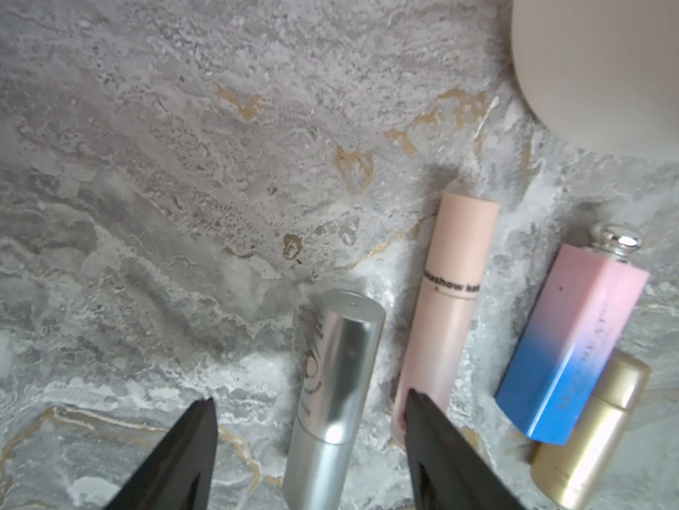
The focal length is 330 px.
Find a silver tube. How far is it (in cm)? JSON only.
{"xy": [342, 343], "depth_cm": 10.3}
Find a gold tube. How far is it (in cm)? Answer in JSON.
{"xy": [567, 468], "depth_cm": 13.5}
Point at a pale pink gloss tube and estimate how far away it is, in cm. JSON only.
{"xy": [460, 246], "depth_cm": 10.6}
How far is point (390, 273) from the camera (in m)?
0.12
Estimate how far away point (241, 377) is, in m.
0.12
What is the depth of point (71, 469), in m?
0.12
